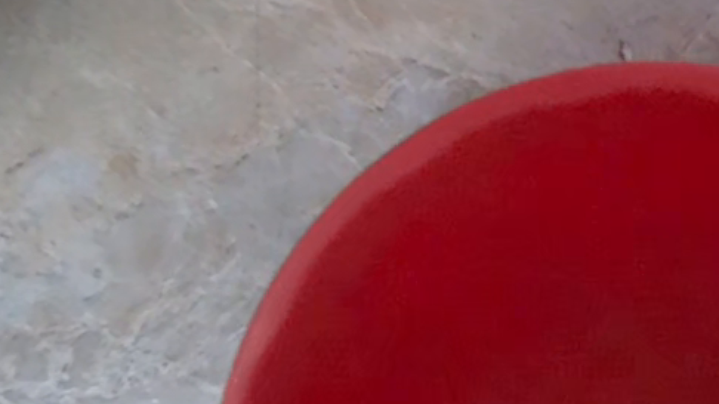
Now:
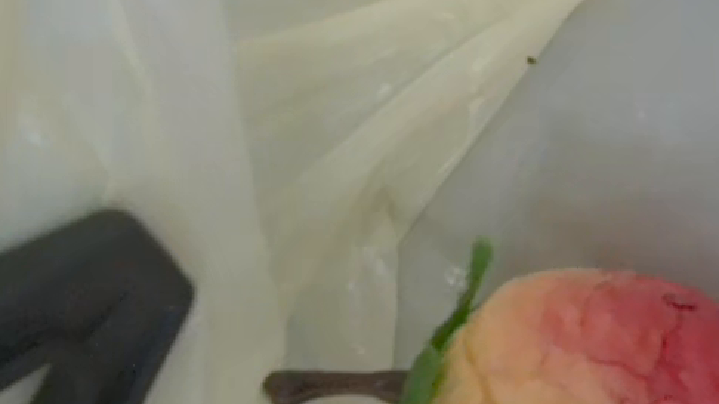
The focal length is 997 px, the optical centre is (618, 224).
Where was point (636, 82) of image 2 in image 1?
out of view
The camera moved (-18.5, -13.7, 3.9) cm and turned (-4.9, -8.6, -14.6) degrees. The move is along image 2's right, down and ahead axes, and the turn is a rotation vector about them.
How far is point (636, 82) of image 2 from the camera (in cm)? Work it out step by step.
In image 1: out of view, so can't triangulate
Depth ~ 14.7 cm
